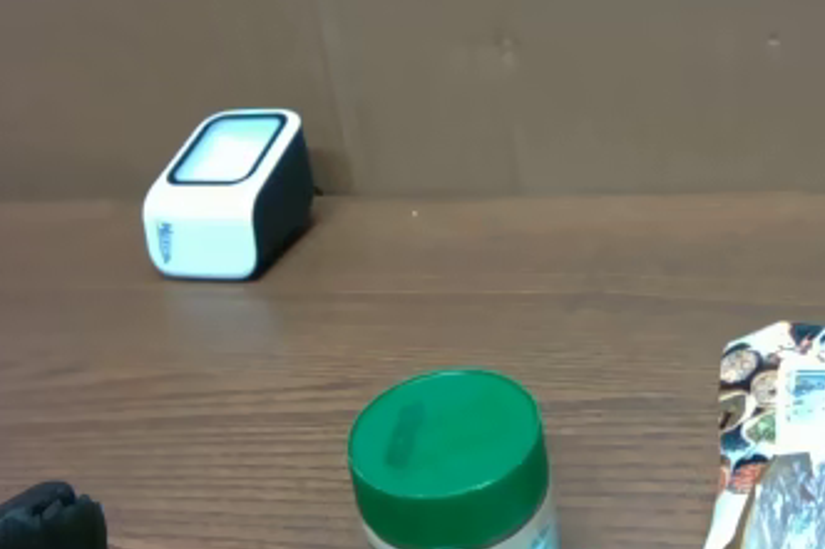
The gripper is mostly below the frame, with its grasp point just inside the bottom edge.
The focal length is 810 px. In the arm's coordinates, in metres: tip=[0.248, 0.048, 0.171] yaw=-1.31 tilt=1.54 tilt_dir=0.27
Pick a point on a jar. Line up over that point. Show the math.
Jar: pixel (448, 433)
Where the gripper would land: below the image
Offset right in the image ≈ -0.035 m
Offset up in the image ≈ 0.142 m
Image right, in the arm's axes = (cos(yaw), sin(yaw)) = (cos(-1.31), sin(-1.31)) = (0.258, -0.966)
Image up, in the arm's axes = (-sin(yaw), cos(yaw)) = (0.966, 0.258)
Move = offset right · image right + offset up · image up = -0.035 · (0.258, -0.966) + 0.142 · (0.966, 0.258) = (0.128, 0.070) m
New position = tip + move = (0.248, 0.048) + (0.128, 0.070) = (0.376, 0.118) m
Length of the move = √(0.128² + 0.070²) = 0.146 m
Lined up before the move (within 0.02 m)? 0.146 ≥ 0.02, so no
